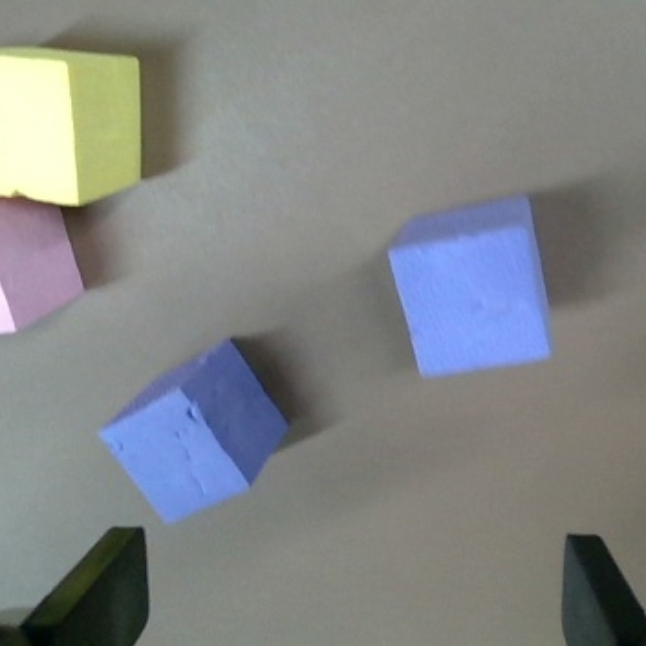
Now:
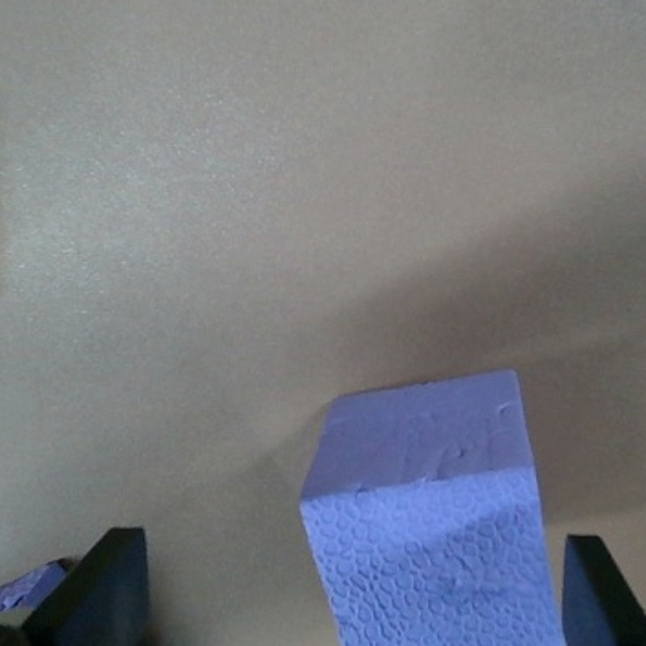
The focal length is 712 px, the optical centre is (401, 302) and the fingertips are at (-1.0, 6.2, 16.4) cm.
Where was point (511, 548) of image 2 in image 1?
[514, 279]
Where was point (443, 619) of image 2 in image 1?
[475, 328]
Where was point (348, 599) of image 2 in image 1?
[418, 315]
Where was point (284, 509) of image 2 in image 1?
[377, 296]
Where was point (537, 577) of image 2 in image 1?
[531, 299]
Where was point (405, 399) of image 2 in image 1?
[455, 213]
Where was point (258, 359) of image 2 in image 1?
[362, 194]
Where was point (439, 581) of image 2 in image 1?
[471, 302]
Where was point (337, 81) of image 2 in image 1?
[410, 7]
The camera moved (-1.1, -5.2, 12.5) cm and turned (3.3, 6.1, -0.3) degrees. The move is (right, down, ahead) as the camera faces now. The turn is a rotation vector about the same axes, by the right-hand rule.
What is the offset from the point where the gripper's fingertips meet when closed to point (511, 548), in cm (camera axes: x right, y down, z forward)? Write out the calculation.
In image 1: (514, 279)
Lens distortion: small
Without the rotation = (514, 279) rotated by (-3.3, -6.1, 0.3) degrees = (437, 320)
Disparity in y = 320 − 548 = -228 px
Pixels from centre = 320 − 302 = 18 px
Depth = (focal length × move down − pixels from centre × move ahead) / disparity = (712 × (-5.2) − 18 × 12.5) / (-228) = (-3702.4 − 225) / (-228) = -3927.4 / (-228) = 17.2 cm
Right of the camera = (x − centre x) × depth / focal length = (511 − 401) × 17.2 / 712 = 2.7 cm
Down from the camera = (y − centre y) × depth / focal length = (548 − 302) × 17.2 / 712 = 5.9 cm
From the fingertips = (right, down, depth) − fingertips = (2.7, 5.9, 17.2) − (-1.0, 6.2, 16.4) = (3.7, -0.3, 0.8) cm
Would the fingertips close on that exact spot? maybe
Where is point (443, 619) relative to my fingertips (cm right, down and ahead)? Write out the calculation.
In image 1: (475, 328)
Lens distortion: small
Without the rotation = (475, 328) rotated by (-3.3, -6.1, 0.3) degrees = (399, 369)
Disparity in y = 369 − 619 = -250 px
Pixels from centre = 369 − 302 = 67 px
Depth = (focal length × move down − pixels from centre × move ahead) / disparity = (712 × (-5.2) − 67 × 12.5) / (-250) = (-3702.4 − 837.5) / (-250) = -4539.9 / (-250) = 18.2 cm
Right of the camera = (x − centre x) × depth / focal length = (443 − 401) × 18.2 / 712 = 1.1 cm
Down from the camera = (y − centre y) × depth / focal length = (619 − 302) × 18.2 / 712 = 8.1 cm
From the fingertips = (right, down, depth) − fingertips = (1.1, 8.1, 18.2) − (-1.0, 6.2, 16.4) = (2.1, 1.9, 1.8) cm
Would the fingertips close on that exact spot? no
